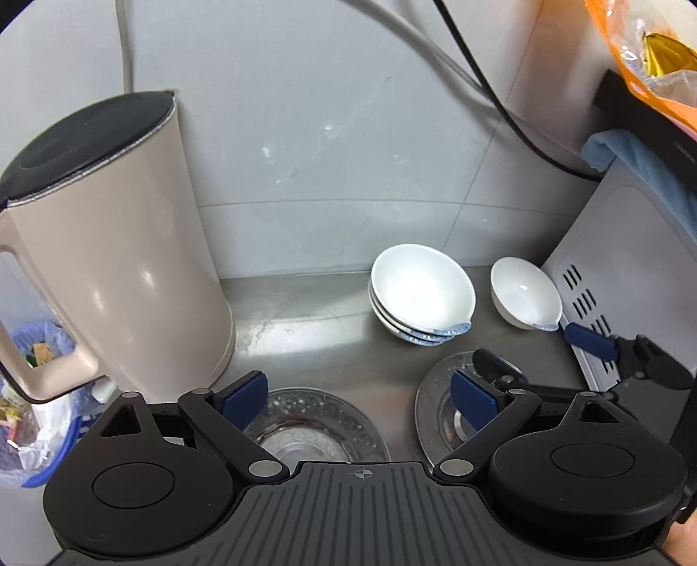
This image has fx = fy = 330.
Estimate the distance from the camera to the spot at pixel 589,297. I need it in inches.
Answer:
approximately 13.2 inches
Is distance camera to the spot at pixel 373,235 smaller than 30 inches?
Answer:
yep
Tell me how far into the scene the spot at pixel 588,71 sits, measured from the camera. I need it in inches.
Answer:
approximately 7.9 inches
